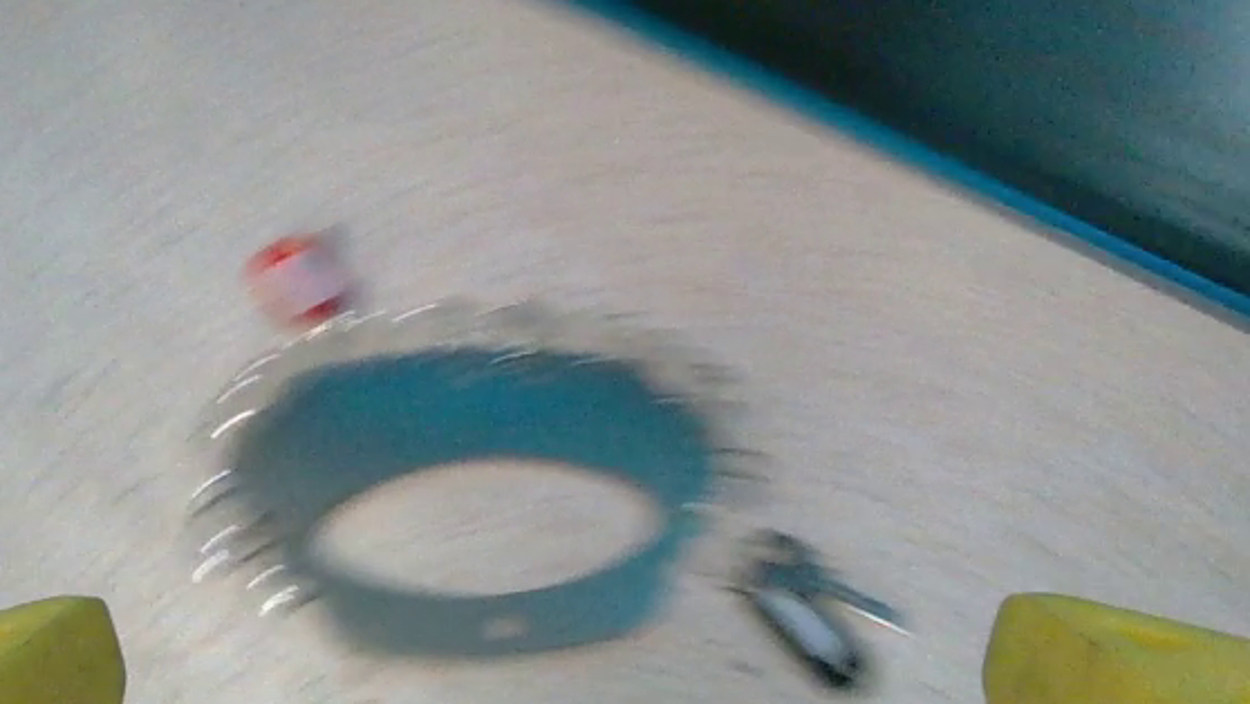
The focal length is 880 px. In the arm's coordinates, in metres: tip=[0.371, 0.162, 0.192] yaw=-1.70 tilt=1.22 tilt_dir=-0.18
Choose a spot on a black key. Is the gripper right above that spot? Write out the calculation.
Black key: at (803, 601)
Going straight down, the gripper lands: below the image
Offset right in the image ≈ 0.107 m
Offset up in the image ≈ 0.092 m
Image right, in the arm's axes = (cos(yaw), sin(yaw)) = (cos(-1.70), sin(-1.70)) = (-0.129, -0.992)
Image up, in the arm's axes = (-sin(yaw), cos(yaw)) = (0.992, -0.129)
Move = offset right × image right + offset up × image up = 0.107 × (-0.129, -0.992) + 0.092 × (0.992, -0.129) = (0.077, -0.118) m
Goal = tip + move = (0.371, 0.162) + (0.077, -0.118) = (0.448, 0.044) m
Distance to move = √(0.077² + (-0.118)²) = 0.141 m
Lined up (within 0.02 m)? 0.141 ≥ 0.02, so no
